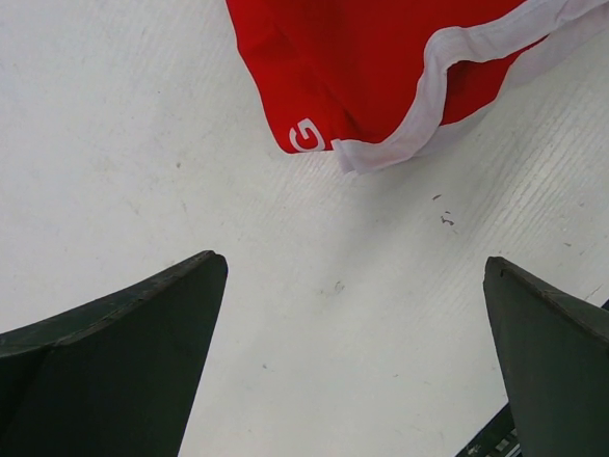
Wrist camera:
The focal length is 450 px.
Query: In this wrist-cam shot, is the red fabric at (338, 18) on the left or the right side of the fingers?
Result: left
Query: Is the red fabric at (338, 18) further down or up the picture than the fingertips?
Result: up
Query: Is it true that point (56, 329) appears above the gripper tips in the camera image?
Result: no
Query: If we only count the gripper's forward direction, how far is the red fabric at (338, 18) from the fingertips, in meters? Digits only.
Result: 0.148
